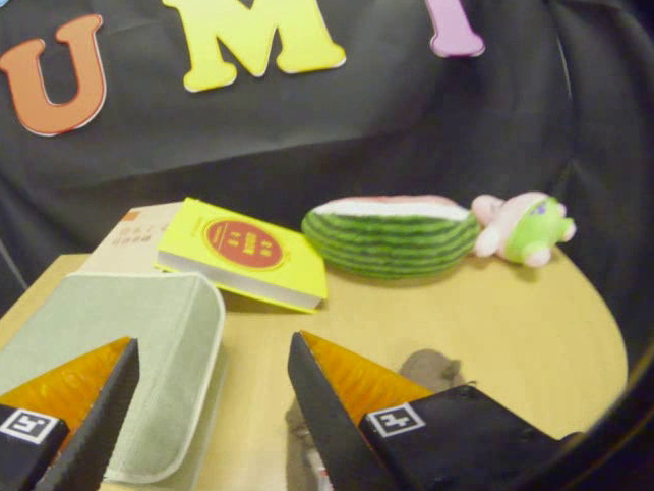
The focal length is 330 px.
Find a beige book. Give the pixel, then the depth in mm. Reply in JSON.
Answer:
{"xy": [132, 235], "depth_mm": 510}

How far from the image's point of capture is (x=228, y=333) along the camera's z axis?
46.4cm

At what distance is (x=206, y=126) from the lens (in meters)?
0.62

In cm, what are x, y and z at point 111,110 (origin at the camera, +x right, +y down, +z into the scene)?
(-46.5, -34.8, 55.5)

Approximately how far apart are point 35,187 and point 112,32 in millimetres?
528

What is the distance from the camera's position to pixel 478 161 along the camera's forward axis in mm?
774

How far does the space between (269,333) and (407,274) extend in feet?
0.77

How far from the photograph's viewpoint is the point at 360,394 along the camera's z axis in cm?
10.6

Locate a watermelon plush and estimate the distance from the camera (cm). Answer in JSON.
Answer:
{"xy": [391, 237], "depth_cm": 48.8}

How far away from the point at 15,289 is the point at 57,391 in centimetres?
109.5

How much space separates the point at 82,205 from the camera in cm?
65.3

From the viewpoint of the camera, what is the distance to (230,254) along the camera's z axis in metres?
0.47

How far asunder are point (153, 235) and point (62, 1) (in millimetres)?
735

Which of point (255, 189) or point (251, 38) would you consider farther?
point (255, 189)

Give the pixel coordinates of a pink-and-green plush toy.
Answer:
(526, 226)

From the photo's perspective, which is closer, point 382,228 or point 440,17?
point 382,228

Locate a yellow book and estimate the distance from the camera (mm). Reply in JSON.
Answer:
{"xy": [249, 249], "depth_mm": 502}

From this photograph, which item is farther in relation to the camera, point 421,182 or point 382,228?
point 421,182

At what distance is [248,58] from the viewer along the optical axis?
56.4cm

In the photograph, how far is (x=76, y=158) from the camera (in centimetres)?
59.0

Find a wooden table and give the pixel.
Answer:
[494,341]

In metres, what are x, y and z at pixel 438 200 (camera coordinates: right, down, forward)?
(0.194, -0.077, 0.528)
